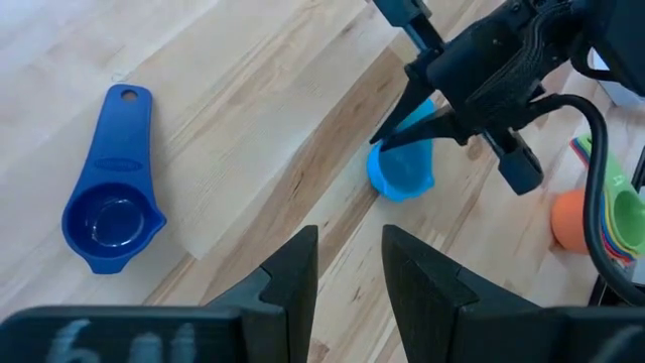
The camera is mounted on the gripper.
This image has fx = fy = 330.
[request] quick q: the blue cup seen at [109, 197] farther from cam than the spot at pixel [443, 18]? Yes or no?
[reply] no
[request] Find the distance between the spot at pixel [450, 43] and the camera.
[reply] approx. 23 cm
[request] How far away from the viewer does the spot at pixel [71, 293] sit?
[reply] approx. 22 cm
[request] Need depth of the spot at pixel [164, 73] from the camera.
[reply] approx. 26 cm
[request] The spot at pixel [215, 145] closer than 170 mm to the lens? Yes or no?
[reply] no
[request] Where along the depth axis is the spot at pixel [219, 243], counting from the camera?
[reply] approx. 26 cm
